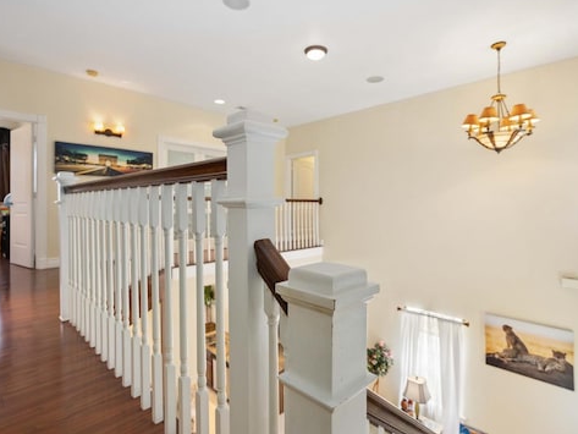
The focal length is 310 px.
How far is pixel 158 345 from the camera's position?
1258 mm

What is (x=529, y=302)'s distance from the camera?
12.4ft

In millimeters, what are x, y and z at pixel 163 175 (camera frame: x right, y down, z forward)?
(-450, -152, 1119)

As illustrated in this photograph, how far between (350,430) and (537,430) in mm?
4916

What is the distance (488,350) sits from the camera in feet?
13.5

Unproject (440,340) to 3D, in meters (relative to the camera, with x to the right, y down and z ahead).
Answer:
(2.26, 1.82, 4.52)

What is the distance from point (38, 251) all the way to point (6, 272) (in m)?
0.45

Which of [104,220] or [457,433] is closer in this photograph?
[104,220]

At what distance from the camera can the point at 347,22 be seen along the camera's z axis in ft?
9.26

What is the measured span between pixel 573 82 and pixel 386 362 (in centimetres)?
459

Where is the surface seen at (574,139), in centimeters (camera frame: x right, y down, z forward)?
(334, -90, 340)

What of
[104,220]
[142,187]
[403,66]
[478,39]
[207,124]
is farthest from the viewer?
[207,124]

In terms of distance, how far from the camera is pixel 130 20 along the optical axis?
9.52 ft

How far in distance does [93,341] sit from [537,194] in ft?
15.5

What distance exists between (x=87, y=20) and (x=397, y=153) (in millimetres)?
4346

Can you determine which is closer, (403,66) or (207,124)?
(403,66)

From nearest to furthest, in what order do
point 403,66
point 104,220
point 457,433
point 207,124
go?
point 104,220
point 403,66
point 457,433
point 207,124

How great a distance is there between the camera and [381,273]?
524cm

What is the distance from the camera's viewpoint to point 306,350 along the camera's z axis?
1.78 feet

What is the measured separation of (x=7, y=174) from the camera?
254 inches

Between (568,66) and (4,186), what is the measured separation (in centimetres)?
961

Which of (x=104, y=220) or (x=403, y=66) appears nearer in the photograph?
(x=104, y=220)

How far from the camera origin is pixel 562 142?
11.4ft
